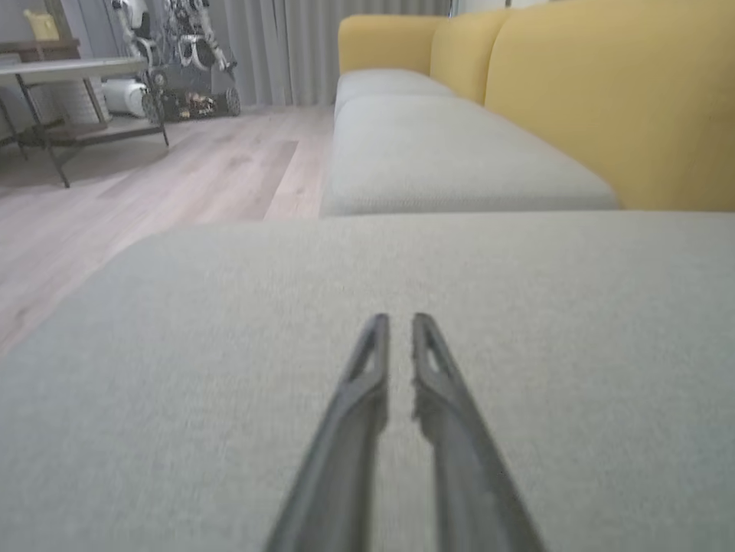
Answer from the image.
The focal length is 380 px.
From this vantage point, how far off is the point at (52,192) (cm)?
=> 168.3
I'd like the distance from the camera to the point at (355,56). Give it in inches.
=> 104.8
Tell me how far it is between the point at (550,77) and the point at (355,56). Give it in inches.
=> 79.8
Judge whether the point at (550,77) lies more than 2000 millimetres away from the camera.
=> No
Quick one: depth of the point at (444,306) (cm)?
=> 30.0
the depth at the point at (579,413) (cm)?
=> 21.4
